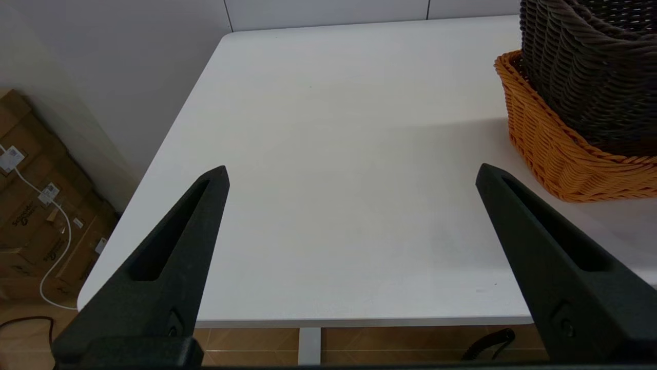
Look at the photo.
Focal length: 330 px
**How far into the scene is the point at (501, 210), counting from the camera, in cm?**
10.8 centimetres

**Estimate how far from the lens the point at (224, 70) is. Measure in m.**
0.562 metres

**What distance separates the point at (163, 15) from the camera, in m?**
0.633 metres

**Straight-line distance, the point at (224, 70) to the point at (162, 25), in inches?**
8.3 inches

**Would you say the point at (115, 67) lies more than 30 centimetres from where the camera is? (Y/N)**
Y

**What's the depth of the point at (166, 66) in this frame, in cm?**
70.7 centimetres

